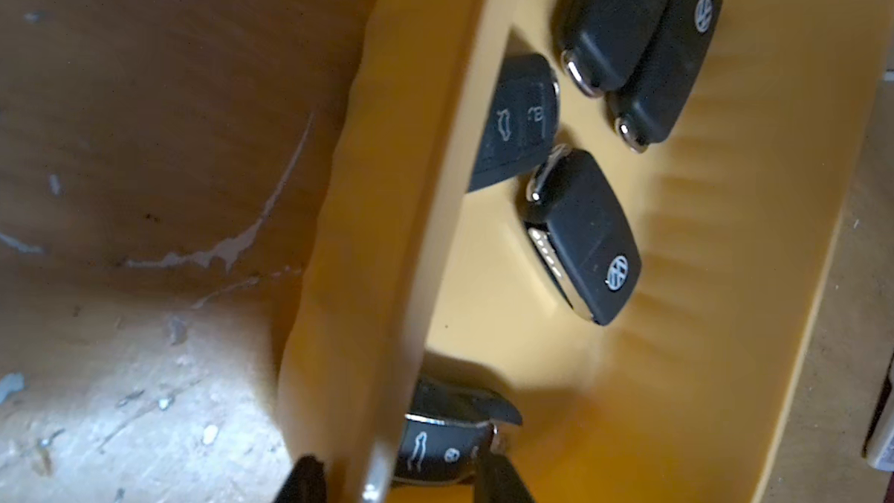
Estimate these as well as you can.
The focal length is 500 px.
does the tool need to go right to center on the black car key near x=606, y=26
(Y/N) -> Y.
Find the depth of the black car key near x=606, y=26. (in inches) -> About 6.3 inches.
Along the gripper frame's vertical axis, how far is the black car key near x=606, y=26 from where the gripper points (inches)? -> Up: 2.4 inches.
